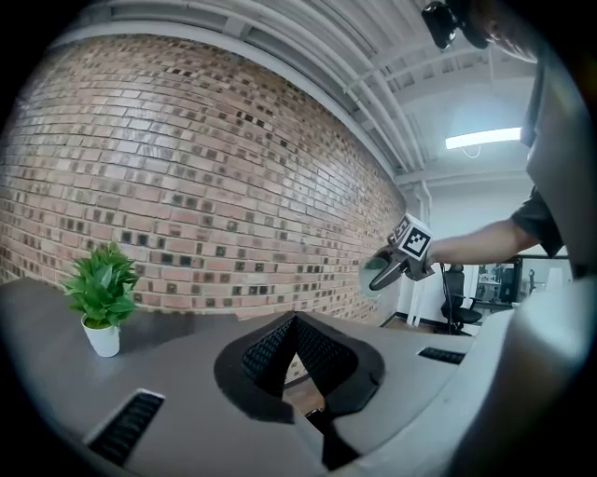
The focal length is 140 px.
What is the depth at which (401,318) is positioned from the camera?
89.43 inches

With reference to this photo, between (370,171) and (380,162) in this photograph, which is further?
(380,162)

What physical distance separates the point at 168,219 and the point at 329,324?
0.651 metres

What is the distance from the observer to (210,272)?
54.0cm

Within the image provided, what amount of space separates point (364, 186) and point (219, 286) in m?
1.464

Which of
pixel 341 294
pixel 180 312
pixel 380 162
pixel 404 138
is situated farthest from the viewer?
pixel 380 162

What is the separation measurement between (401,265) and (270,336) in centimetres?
32.6

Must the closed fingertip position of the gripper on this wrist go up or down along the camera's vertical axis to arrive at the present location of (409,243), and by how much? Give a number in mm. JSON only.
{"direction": "up", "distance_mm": 40}

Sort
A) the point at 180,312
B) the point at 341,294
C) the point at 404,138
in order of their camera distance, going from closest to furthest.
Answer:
the point at 180,312 → the point at 341,294 → the point at 404,138

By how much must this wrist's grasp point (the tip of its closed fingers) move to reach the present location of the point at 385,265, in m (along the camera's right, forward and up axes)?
(0.223, 0.220, -0.020)

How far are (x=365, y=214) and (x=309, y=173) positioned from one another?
76.5cm

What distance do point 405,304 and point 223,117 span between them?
3675 millimetres

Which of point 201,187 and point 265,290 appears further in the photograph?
point 265,290

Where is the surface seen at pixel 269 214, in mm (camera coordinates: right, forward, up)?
(-146, 705, 115)

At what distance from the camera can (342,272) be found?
3.569 feet

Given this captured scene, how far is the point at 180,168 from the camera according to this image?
0.449 metres

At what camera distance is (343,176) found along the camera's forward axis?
42.91 inches

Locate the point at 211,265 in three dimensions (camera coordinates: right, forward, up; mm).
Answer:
(-371, 543, -124)

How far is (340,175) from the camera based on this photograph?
1.067 metres

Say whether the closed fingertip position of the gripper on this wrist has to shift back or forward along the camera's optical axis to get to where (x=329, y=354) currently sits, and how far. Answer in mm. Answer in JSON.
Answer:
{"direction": "back", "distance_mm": 52}

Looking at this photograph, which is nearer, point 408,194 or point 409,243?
point 409,243

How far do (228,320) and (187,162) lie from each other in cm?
70.2

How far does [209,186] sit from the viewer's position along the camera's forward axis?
0.530 metres

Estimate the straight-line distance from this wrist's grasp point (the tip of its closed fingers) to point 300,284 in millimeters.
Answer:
761

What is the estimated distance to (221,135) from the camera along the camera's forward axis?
0.536 m

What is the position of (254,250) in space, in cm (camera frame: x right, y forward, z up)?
(-21.0, 66.0, -6.3)

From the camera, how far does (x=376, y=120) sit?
1114 millimetres
